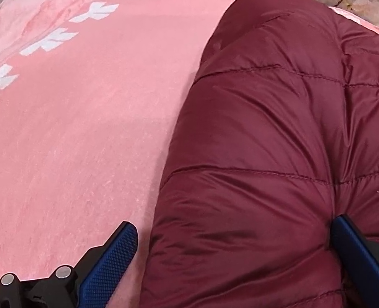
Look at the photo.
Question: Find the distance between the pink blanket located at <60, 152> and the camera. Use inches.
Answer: 6.7 inches

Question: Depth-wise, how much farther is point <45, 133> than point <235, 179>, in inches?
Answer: 3.7 inches

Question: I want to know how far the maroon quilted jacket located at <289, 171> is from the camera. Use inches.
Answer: 3.7 inches

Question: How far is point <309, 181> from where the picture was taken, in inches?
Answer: 3.7 inches

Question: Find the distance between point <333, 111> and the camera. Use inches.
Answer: 4.1 inches

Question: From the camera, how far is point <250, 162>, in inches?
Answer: 3.7 inches

